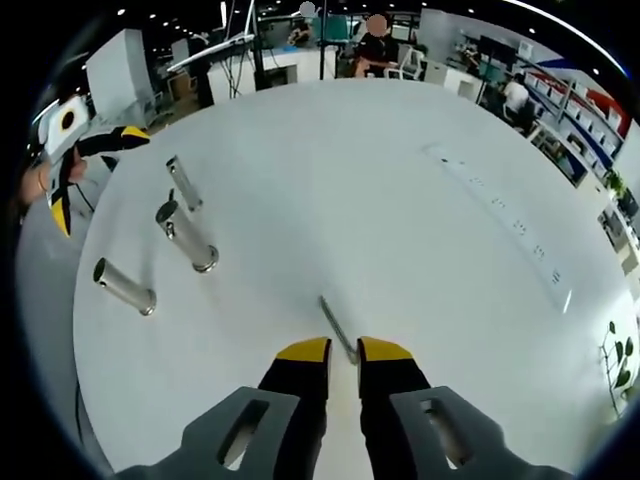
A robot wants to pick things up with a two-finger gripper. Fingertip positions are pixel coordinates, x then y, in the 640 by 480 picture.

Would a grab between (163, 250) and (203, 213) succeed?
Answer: Yes

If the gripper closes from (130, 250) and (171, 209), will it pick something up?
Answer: No

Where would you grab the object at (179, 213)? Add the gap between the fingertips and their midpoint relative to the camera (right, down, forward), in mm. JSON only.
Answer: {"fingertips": [[164, 248], [204, 215]], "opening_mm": 42, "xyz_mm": [-112, -9, 129]}

